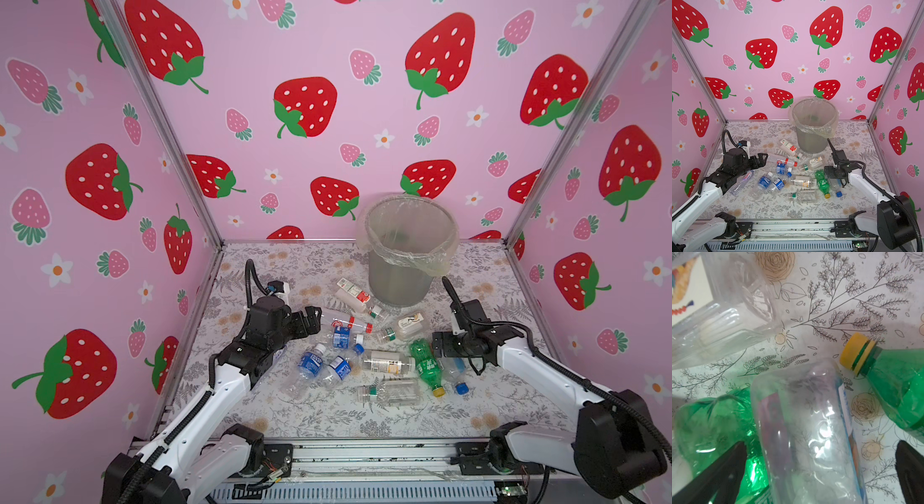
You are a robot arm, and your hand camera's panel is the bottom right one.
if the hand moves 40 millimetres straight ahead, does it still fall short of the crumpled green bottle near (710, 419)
No

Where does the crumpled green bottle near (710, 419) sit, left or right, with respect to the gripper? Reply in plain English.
For alignment with the crumpled green bottle near (710, 419), the direction of travel is left.

